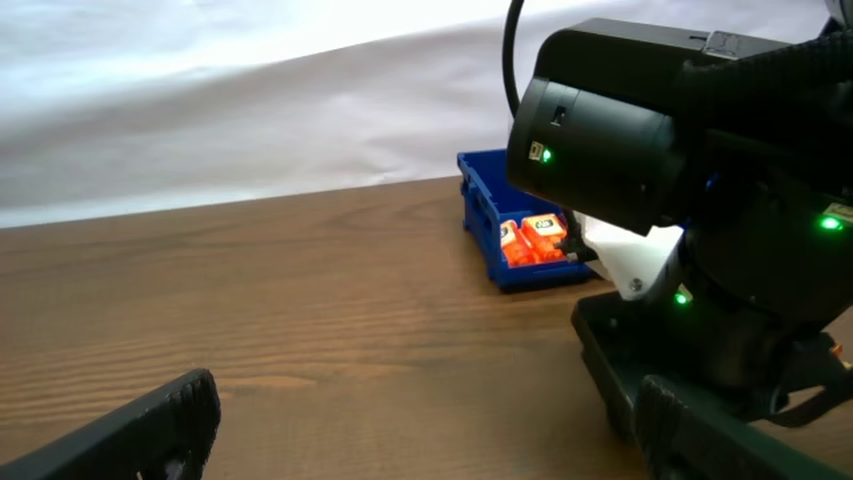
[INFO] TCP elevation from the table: 17 centimeters
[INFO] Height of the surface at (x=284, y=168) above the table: 4 centimeters
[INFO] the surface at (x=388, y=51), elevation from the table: 18 centimeters
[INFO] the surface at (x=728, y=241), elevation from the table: 17 centimeters
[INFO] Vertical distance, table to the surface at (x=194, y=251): 0 centimeters
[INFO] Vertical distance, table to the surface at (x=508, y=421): 0 centimeters
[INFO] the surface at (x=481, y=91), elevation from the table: 12 centimeters
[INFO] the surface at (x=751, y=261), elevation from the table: 17 centimeters
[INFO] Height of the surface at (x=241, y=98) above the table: 14 centimeters
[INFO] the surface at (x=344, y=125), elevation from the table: 9 centimeters
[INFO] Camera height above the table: 25 centimeters
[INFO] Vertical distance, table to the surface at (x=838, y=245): 18 centimeters
